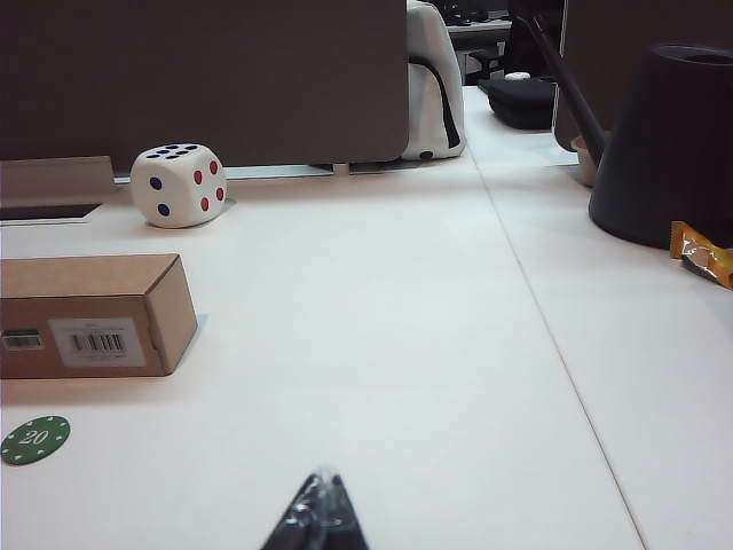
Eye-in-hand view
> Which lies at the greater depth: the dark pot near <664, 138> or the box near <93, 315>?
the dark pot
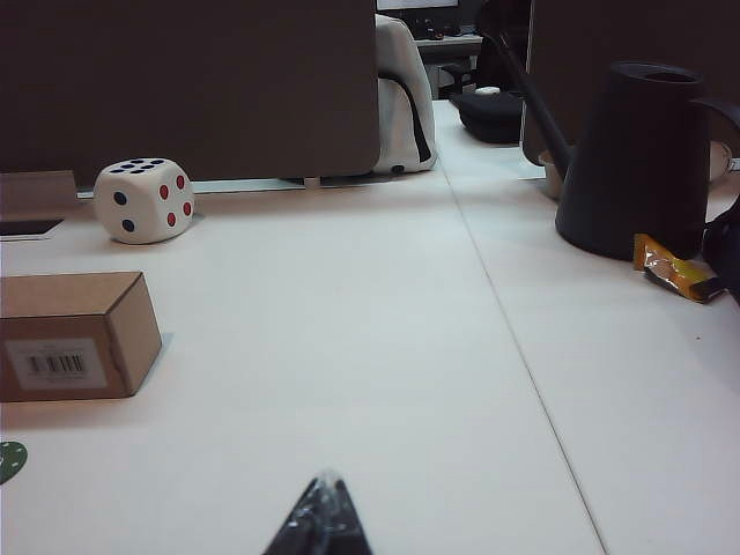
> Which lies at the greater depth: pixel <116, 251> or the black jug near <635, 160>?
pixel <116, 251>
